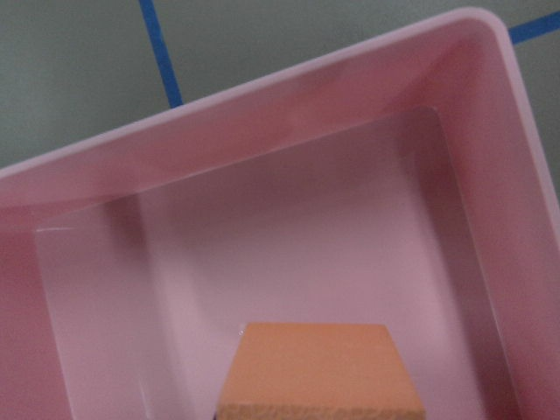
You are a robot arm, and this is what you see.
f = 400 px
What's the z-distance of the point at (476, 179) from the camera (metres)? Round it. Its depth is about 0.21 metres.
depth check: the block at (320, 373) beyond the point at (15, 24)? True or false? false
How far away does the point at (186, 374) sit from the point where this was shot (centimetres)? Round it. Roughly 28 centimetres from the viewpoint.
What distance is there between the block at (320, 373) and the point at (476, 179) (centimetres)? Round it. roughly 16 centimetres
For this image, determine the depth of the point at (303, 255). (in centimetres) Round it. 26 centimetres or so.
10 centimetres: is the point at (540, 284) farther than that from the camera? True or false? true
